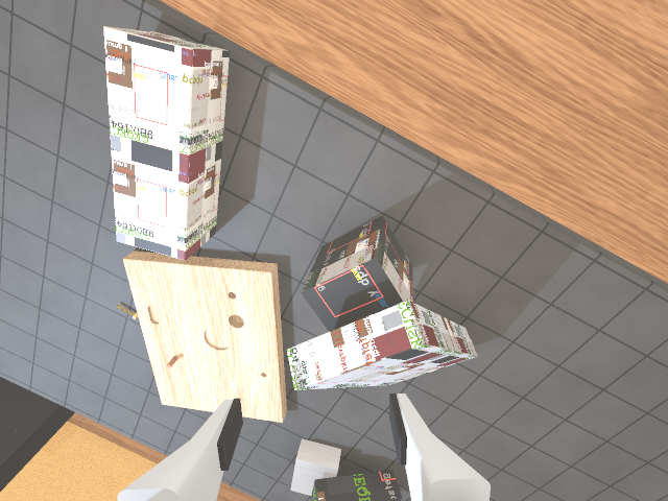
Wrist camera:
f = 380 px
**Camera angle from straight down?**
28 deg

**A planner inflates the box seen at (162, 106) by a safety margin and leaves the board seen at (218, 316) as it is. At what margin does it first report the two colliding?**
28 millimeters

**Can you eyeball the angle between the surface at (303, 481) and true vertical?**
90 deg

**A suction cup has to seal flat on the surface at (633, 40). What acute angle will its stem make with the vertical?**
0 deg

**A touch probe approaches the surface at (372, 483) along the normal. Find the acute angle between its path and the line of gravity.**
90 deg

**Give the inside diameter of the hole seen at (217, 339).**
31 millimeters

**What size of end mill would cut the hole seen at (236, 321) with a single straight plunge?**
17 millimeters

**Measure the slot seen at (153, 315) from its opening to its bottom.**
3 millimeters

